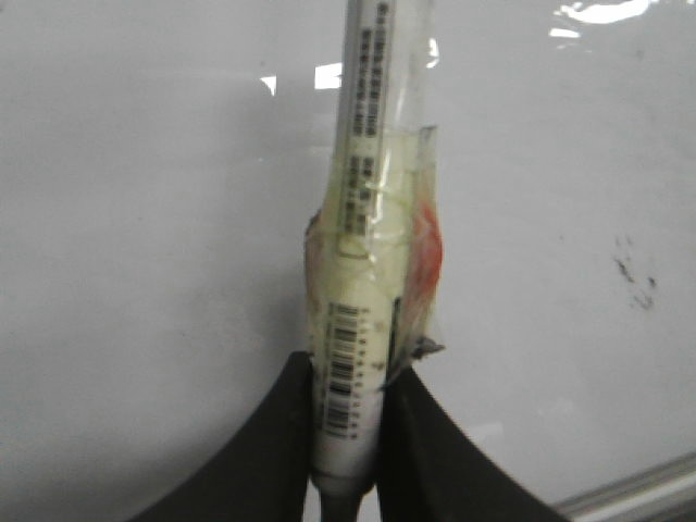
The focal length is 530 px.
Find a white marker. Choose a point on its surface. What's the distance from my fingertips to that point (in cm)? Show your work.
Where the fingertips would meet: at (346, 391), depth ≈ 11.6 cm
White marker: at (361, 233), depth ≈ 8.7 cm
Ahead = object depth - fingertip depth = 8.7 - 11.6 = -2.9 cm
Right of the fingertips ≈ 0.3 cm
Down from the fingertips ≈ -3.4 cm
Straight-line distance = √(ahead² + right² + down²) = √((-2.9)² + 0.3² + (-3.4)²) = 4.5 cm
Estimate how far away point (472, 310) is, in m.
0.180
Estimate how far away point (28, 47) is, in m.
0.132
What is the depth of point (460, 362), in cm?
18.5
